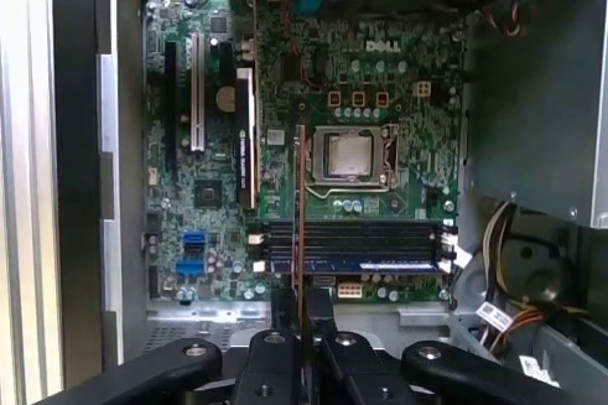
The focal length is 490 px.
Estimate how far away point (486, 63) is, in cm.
36.1
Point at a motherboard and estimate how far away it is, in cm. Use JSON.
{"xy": [372, 87], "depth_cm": 37.7}
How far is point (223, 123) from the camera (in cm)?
37.6
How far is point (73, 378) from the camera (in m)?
0.234
